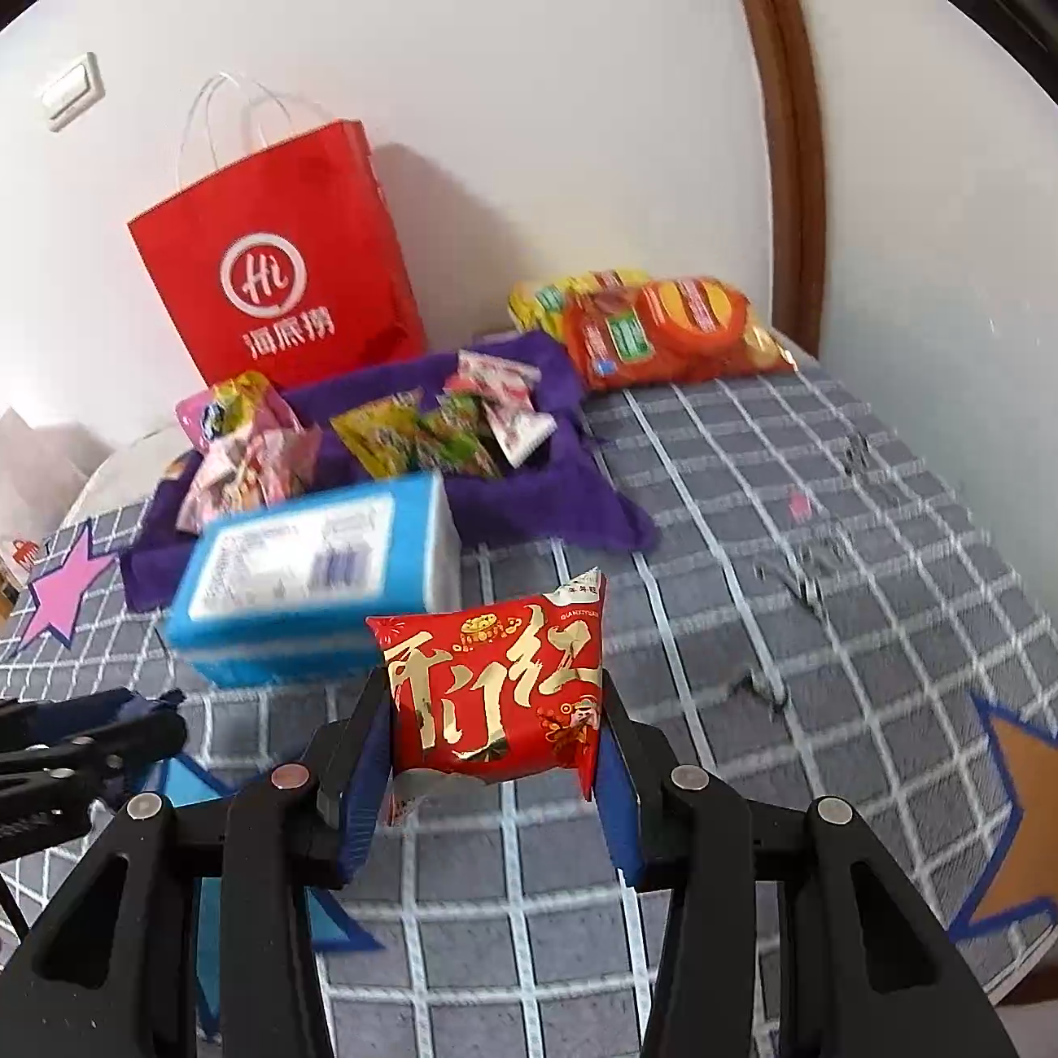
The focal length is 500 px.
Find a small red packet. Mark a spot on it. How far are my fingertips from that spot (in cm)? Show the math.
Where the fingertips would meet: pixel (494, 691), depth ≈ 12.9 cm
Small red packet: pixel (496, 692), depth ≈ 10.1 cm
Forward = object depth - fingertip depth = 10.1 - 12.9 = -2.8 cm
Right of the fingertips ≈ 0.0 cm
Down from the fingertips ≈ -0.8 cm
Straight-line distance = √(forward² + right² + down²) = √((-2.8)² + 0.0² + (-0.8)²) = 2.9 cm
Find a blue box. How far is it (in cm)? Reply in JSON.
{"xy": [278, 589], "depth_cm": 22.7}
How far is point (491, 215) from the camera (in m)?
0.457
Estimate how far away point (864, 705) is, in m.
0.176
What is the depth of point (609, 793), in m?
0.085
